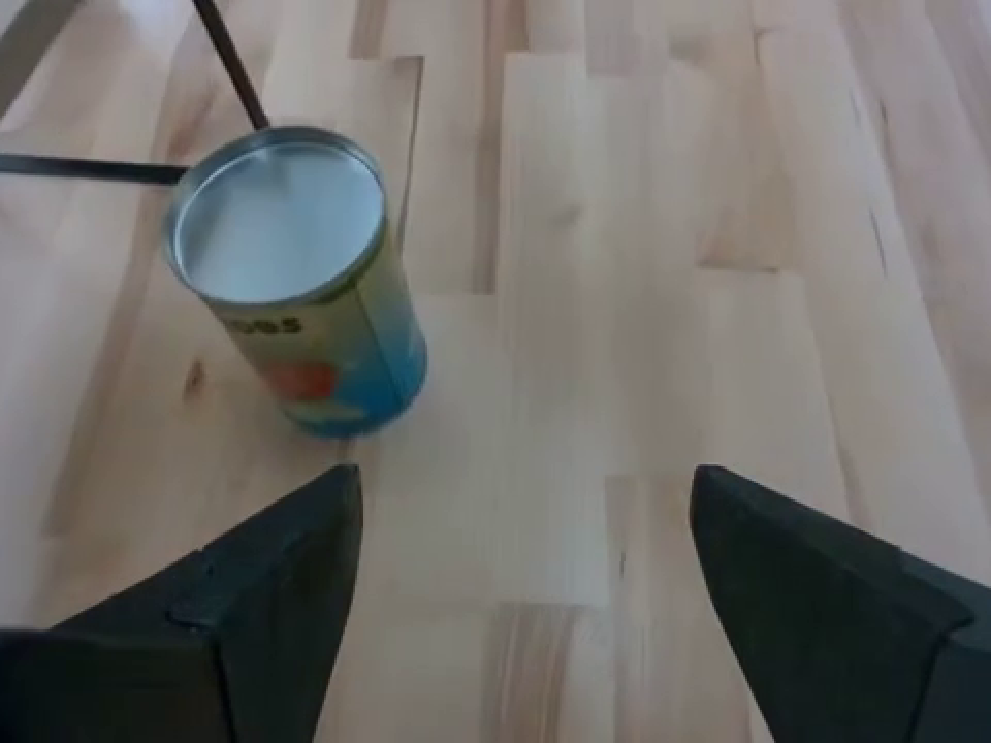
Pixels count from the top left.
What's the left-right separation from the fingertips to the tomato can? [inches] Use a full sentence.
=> I need to move sideways to line up with the tomato can, and the move is 2.3 inches to the left.
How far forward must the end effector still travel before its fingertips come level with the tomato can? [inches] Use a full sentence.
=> Projected onto the approach axis, the distance from the fingertips to the tomato can comes to 3.5 inches.
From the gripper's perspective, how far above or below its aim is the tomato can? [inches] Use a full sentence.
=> To bring the jaws onto the tomato can vertically in the wrist view, the gripper should travel 0.7 inches up.
